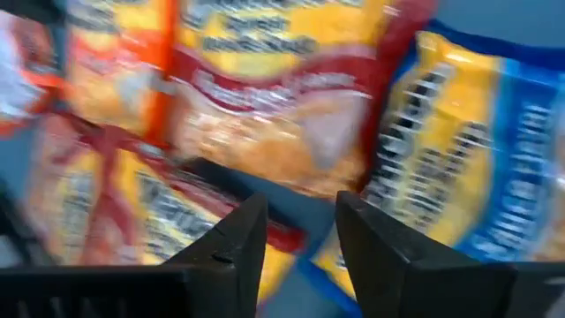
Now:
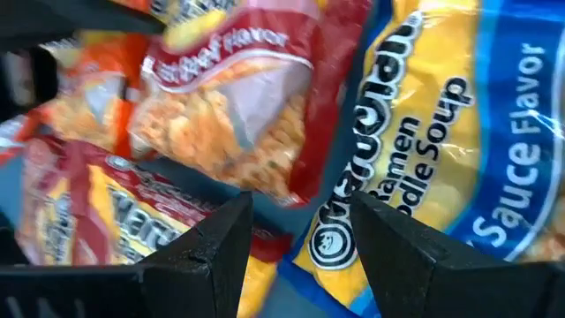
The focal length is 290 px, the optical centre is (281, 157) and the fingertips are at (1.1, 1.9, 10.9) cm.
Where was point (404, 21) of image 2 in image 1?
[434, 69]
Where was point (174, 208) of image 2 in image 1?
[201, 197]
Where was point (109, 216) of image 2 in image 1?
[135, 198]
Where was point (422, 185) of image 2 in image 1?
[440, 206]
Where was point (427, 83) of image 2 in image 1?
[449, 124]
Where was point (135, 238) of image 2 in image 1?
[162, 220]
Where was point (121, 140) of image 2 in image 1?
[152, 129]
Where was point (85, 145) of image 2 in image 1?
[118, 131]
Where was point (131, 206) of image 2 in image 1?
[159, 191]
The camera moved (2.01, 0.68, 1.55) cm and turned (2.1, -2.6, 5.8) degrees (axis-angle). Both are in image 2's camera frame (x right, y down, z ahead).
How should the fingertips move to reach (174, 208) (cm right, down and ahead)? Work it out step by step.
Same point in image 1: (201, 197)
Lens distortion: small
Without the rotation = (201, 197) rotated by (-2.1, 2.6, -5.8) degrees = (219, 215)
Disparity in x = 219 − 174 = 45 px
Pixels from centre = 219 − 281 = -62 px
Depth = (focal length × move right − pixels from centre × move ahead) ÷ disparity = (290 × 2.01 − (-62) × 1.55) ÷ 45 = (582.9 − (-96.1)) ÷ 45 = 679 ÷ 45 = 15.1 cm
Right of the camera = (x − centre x) × depth ÷ focal length = (174 − 281) × 15.1 ÷ 290 = -5.6 cm
Down from the camera = (y − centre y) × depth ÷ focal length = (208 − 157) × 15.1 ÷ 290 = 2.7 cm
Offset = (right, down, depth) − fingertips = (-5.6, 2.7, 15.1) − (1.1, 1.9, 10.9) = (-6.7, 0.8, 4.2) cm
Between the fingers? no
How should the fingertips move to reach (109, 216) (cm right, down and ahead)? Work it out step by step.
Same point in image 1: (135, 198)
Lens distortion: small
Without the rotation = (135, 198) rotated by (-2.1, 2.6, -5.8) degrees = (156, 222)
Disparity in x = 156 − 109 = 47 px
Pixels from centre = 156 − 281 = -125 px
Depth = (focal length × move right − pixels from centre × move ahead) ÷ disparity = (290 × 2.01 − (-125) × 1.55) ÷ 47 = (582.9 − (-193.75)) ÷ 47 = 776.65 ÷ 47 = 16.5 cm
Right of the camera = (x − centre x) × depth ÷ focal length = (109 − 281) × 16.5 ÷ 290 = -9.8 cm
Down from the camera = (y − centre y) × depth ÷ focal length = (216 − 157) × 16.5 ÷ 290 = 3.4 cm
Offset = (right, down, depth) − fingertips = (-9.8, 3.4, 16.5) − (1.1, 1.9, 10.9) = (-10.9, 1.5, 5.6) cm
Between the fingers? no
